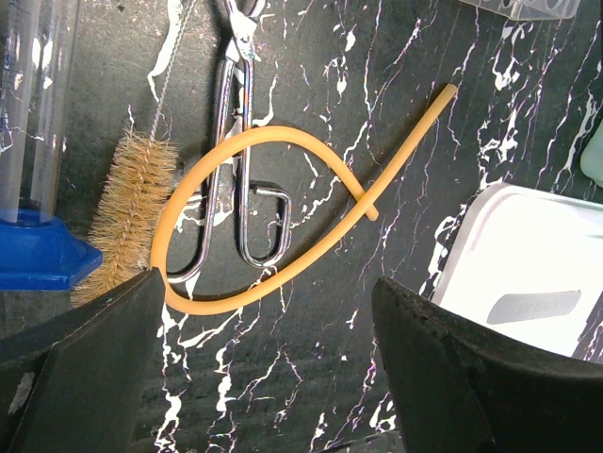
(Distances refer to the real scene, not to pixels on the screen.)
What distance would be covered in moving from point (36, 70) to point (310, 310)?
20.3 cm

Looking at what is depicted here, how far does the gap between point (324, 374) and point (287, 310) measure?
0.08 m

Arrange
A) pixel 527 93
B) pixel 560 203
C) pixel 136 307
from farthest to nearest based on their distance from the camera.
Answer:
pixel 560 203 > pixel 527 93 > pixel 136 307

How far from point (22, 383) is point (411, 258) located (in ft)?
0.90

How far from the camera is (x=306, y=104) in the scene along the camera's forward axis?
0.696 feet

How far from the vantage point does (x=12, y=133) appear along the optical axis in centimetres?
12.4

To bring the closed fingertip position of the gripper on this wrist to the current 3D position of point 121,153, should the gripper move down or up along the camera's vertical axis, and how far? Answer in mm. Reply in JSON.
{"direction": "up", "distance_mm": 49}

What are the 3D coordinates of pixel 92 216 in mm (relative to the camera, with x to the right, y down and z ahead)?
(-93, -4, 175)

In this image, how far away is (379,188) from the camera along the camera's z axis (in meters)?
0.24

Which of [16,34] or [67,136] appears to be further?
[67,136]

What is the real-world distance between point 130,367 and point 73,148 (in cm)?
9.8

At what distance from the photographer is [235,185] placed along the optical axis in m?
0.21

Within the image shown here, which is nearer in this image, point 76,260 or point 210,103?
point 76,260

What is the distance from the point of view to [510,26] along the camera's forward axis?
0.887 feet

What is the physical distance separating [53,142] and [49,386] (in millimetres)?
98

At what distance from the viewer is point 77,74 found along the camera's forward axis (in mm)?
152

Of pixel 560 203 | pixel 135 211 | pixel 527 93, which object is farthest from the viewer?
pixel 560 203

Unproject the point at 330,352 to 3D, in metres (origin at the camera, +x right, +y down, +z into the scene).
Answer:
(0.021, 0.092, 0.299)

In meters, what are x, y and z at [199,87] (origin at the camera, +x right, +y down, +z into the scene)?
(-0.046, -0.062, 0.180)

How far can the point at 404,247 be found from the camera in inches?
11.74

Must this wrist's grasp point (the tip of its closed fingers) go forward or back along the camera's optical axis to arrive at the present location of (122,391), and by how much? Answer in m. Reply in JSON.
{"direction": "back", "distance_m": 0.042}

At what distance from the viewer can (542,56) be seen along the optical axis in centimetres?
29.9

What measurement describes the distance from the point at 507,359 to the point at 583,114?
364mm

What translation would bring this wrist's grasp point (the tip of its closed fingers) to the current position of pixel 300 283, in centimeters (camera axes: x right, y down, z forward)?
(1.3, 1.7, 10.8)

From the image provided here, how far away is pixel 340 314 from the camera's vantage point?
0.949 ft

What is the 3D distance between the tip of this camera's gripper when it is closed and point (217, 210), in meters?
0.07

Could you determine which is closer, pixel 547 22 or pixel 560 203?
pixel 547 22
